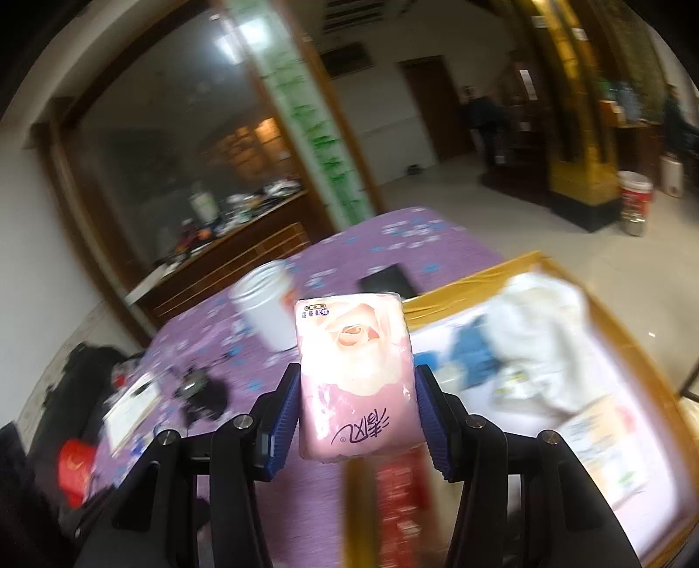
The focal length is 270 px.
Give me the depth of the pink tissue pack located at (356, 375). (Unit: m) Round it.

I'd estimate 0.10 metres.

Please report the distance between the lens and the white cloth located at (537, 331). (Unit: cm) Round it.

The white cloth located at (537, 331) sits about 15 centimetres away.

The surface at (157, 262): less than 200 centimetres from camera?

Yes.

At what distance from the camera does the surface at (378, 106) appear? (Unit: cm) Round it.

Estimated at 354 centimetres.

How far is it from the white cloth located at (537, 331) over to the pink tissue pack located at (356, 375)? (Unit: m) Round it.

0.13 metres or so.

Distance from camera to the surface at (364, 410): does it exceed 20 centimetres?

No.

